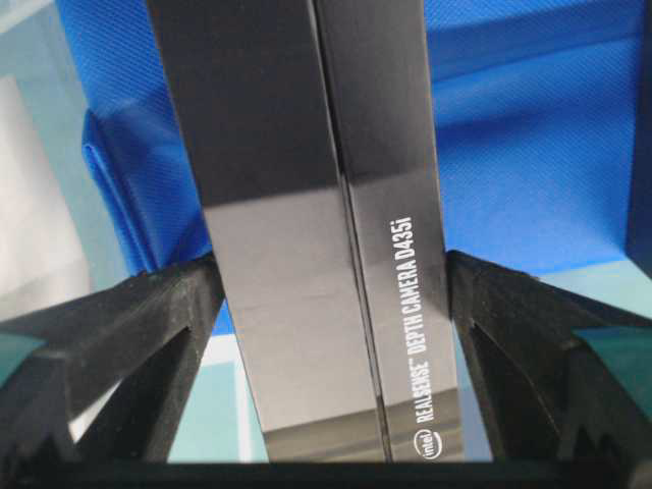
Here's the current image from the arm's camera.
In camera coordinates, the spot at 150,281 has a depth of 13.6 cm.
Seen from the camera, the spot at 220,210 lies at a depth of 13.9 cm.
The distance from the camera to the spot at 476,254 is 25.2 cm.
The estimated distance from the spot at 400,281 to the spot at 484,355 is 2.5 cm.
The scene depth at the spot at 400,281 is 15.0 cm.
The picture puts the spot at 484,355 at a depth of 13.9 cm.
